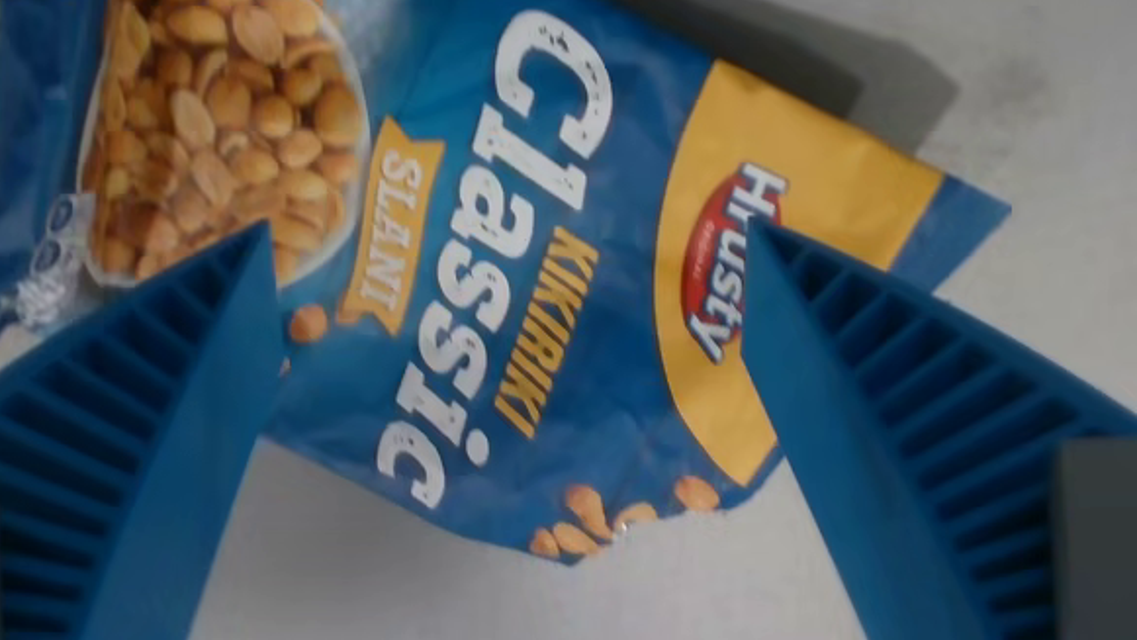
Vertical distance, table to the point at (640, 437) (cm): 3.0
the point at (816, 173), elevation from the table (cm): 3.0
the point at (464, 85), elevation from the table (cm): 1.7
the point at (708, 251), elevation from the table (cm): 2.6
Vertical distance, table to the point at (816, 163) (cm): 2.9
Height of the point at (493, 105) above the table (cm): 1.8
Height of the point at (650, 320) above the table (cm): 2.5
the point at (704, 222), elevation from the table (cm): 2.5
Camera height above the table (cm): 27.5
